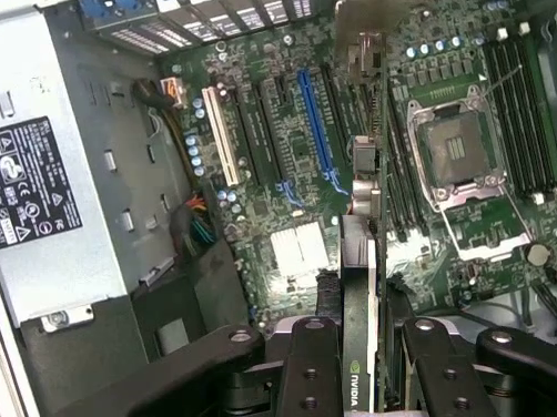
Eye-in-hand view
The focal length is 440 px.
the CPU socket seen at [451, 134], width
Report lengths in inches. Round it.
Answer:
3 in
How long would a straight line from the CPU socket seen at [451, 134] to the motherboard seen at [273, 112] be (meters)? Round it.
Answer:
0.16 m
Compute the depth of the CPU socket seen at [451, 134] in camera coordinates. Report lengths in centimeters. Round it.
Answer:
39 cm
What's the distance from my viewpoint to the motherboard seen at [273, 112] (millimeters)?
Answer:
383 mm
